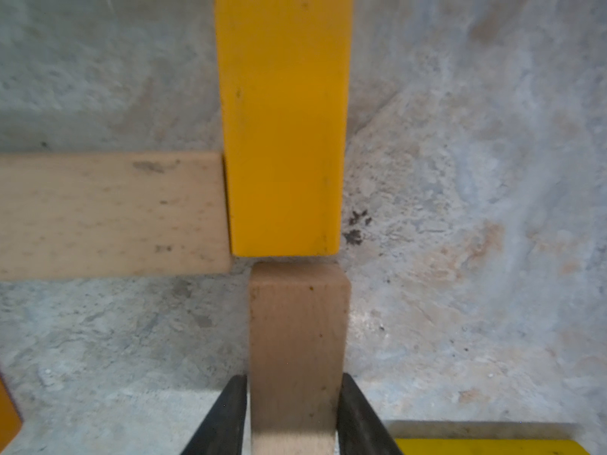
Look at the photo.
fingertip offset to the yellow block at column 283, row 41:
left: 0.2 centimeters; up: 9.9 centimeters; forward: 0.4 centimeters
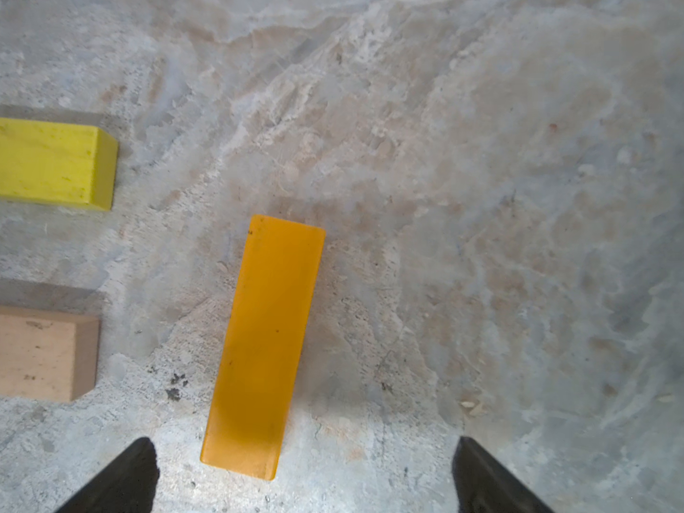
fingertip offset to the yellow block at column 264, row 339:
left: 1.4 centimeters; up: 1.0 centimeters; forward: 3.6 centimeters
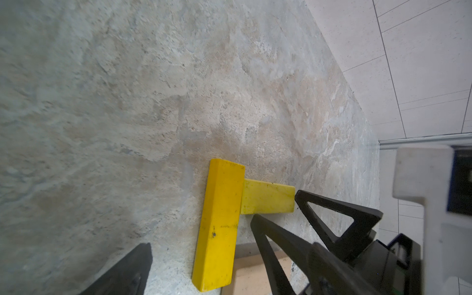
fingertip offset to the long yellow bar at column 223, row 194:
left: 0.4 centimeters; up: 0.5 centimeters; forward: 3.8 centimeters
